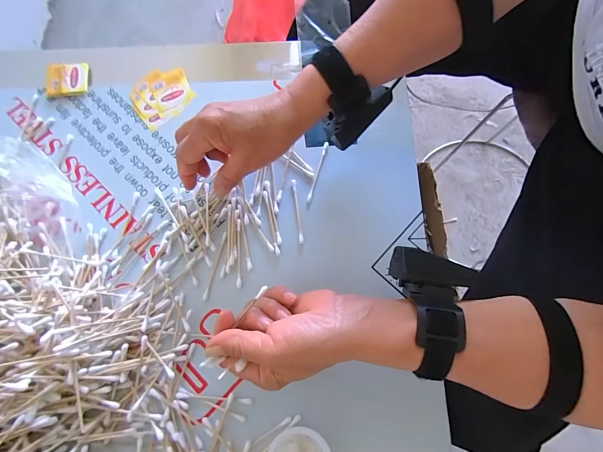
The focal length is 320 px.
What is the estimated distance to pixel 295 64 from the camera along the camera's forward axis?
391 millimetres

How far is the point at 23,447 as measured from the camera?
250mm

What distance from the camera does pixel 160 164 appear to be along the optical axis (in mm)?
362

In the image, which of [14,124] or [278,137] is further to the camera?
[14,124]

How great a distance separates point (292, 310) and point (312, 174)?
0.153m

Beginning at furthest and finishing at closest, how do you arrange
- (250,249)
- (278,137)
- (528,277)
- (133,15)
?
(133,15), (528,277), (250,249), (278,137)

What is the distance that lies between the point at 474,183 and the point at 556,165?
1.546 feet

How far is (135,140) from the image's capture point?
367 millimetres

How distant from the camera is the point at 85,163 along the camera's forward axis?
362 mm

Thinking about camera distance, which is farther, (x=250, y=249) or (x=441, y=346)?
(x=250, y=249)

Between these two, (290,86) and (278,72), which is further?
(278,72)

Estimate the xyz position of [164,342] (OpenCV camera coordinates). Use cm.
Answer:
(-13.4, 11.5, 31.0)

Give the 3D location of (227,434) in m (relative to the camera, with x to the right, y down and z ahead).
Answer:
(-0.067, 0.190, 0.288)

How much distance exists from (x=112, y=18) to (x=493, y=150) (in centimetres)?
122.0

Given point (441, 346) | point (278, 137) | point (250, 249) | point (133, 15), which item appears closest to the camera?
point (441, 346)

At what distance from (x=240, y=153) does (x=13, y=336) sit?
241mm

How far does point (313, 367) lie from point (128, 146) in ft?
1.040

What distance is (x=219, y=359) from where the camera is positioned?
25.2 centimetres

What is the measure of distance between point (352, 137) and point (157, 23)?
1.071 m

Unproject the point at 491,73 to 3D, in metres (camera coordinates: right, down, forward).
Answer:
(0.242, -0.195, 0.403)

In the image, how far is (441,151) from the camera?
83.8 cm

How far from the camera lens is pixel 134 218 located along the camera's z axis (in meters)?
0.346

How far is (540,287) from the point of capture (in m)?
0.356
